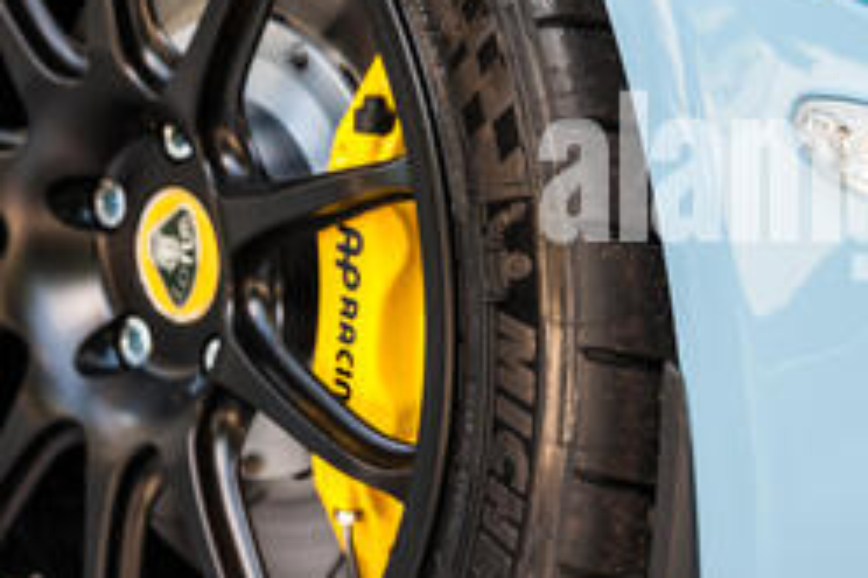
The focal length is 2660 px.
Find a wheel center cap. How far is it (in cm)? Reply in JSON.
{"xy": [176, 257], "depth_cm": 118.1}
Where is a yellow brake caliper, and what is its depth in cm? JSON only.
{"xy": [369, 327], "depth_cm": 114.8}
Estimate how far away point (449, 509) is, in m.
1.02
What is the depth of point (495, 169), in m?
1.00
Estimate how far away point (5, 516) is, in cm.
126.4
